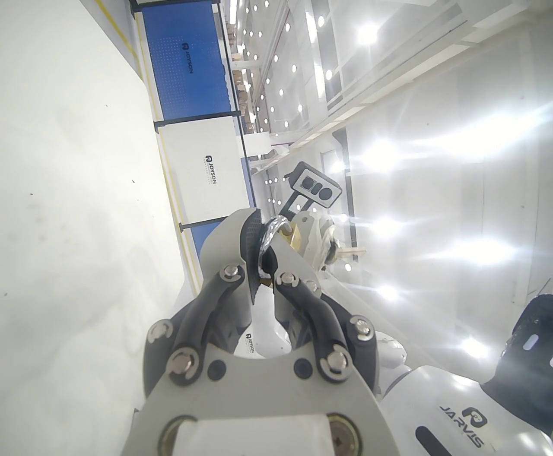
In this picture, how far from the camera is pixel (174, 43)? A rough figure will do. ~246 cm
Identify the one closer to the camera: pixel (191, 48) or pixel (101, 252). pixel (101, 252)
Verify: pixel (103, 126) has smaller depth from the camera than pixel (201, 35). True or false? true
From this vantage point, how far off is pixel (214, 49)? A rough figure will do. ~255 cm
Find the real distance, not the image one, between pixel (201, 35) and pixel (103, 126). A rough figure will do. ~321 cm
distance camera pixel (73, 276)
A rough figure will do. ~21 cm
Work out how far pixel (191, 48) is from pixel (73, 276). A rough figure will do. ~337 cm
